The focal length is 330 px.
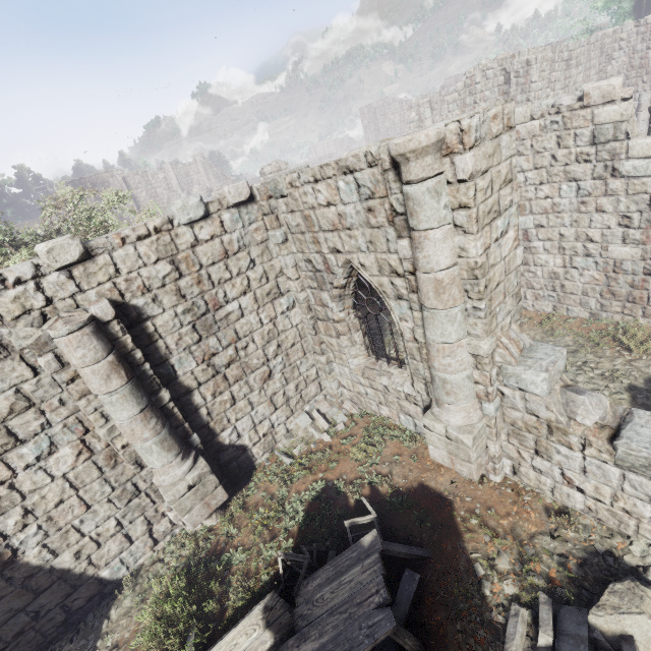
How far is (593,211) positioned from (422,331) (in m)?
6.83

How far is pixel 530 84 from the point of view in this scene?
15750mm

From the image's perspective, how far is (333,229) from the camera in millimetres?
6523

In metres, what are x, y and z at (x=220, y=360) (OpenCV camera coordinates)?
(-2.48, 0.83, 7.68)

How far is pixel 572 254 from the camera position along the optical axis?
9.52 metres

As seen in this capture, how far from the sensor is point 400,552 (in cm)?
562

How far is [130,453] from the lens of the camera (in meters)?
6.50

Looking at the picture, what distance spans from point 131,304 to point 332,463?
585cm

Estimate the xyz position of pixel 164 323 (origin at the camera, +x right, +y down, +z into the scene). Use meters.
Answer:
(-3.33, -0.03, 6.72)

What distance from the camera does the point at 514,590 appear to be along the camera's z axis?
199 inches

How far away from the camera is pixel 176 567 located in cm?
707

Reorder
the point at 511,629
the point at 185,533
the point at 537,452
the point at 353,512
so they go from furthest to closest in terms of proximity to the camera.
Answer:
the point at 185,533, the point at 353,512, the point at 537,452, the point at 511,629

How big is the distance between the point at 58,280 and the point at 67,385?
70.7 inches

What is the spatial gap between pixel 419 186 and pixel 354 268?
116 inches

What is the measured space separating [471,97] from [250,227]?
17934 millimetres

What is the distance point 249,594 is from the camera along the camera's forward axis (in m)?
6.09

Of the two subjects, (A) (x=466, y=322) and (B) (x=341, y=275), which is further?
(B) (x=341, y=275)

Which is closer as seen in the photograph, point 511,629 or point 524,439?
point 511,629

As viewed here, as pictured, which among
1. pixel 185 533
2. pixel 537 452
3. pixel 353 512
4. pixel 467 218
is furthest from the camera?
pixel 185 533

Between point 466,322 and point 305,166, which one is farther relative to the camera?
point 305,166

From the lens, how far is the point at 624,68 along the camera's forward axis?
65.8 feet

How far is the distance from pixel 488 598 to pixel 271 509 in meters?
4.60

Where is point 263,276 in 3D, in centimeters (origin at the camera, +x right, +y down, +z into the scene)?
(-151, -121, 799)
